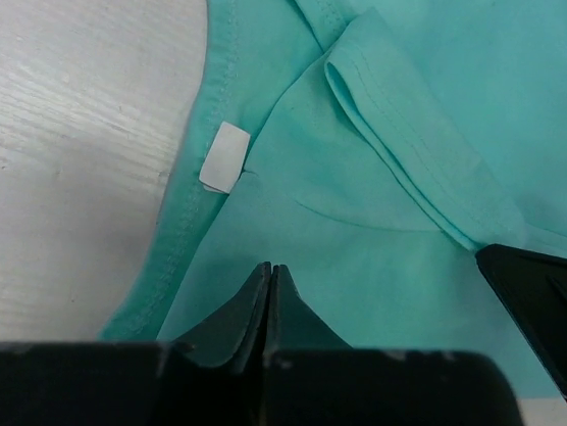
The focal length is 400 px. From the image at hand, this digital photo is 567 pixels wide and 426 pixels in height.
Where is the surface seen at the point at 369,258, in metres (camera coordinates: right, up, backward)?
(0.044, -0.024, -0.204)

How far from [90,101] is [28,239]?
5.3 centimetres

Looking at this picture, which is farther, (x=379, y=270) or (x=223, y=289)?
(x=379, y=270)

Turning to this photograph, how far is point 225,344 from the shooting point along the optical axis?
75mm

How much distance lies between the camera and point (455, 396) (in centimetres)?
3.0

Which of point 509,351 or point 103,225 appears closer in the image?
point 103,225

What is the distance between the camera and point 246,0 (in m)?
0.166

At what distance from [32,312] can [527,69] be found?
0.297 m

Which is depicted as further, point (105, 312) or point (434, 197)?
point (434, 197)

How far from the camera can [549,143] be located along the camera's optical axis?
270mm

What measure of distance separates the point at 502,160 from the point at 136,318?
0.228 metres

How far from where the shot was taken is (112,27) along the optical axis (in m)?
0.145

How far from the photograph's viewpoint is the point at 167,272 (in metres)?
0.160

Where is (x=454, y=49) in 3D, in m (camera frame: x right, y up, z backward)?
(0.094, 0.090, -0.221)

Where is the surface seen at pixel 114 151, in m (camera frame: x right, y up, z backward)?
(-0.062, 0.022, -0.149)

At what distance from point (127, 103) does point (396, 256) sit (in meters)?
0.147

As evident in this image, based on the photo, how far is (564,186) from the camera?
0.283m

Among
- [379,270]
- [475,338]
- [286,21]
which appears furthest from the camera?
[475,338]

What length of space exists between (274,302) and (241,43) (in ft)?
0.375

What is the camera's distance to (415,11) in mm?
204

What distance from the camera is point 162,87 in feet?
0.507

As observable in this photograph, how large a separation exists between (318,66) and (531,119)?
0.550ft

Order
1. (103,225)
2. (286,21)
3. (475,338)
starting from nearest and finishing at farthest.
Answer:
(103,225), (286,21), (475,338)
